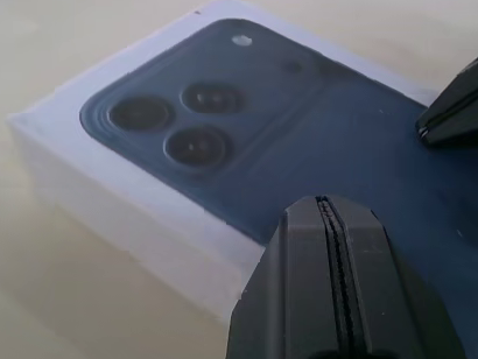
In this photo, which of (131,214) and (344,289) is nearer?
(344,289)

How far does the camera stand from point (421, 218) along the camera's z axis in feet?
0.365

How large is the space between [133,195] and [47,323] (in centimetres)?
3.4

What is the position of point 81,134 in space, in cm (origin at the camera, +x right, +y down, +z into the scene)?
(-3.9, -1.1, 11.8)

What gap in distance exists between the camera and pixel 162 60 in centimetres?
14.1

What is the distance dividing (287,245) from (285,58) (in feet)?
0.305

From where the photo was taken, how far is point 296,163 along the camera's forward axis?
0.389ft

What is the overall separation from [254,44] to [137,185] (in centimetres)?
7.3

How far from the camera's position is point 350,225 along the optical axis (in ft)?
0.266

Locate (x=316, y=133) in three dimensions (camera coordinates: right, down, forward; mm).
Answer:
(22, -13, 128)

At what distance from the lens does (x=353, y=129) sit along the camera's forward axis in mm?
130

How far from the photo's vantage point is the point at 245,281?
0.091 meters

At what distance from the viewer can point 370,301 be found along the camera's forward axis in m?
0.063

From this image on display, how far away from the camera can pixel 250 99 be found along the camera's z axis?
13.5 centimetres

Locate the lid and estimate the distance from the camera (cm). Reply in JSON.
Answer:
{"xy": [290, 145], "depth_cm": 12.3}

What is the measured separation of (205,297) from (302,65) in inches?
3.44

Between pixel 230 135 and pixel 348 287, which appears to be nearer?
pixel 348 287

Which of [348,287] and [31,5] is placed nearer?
[348,287]
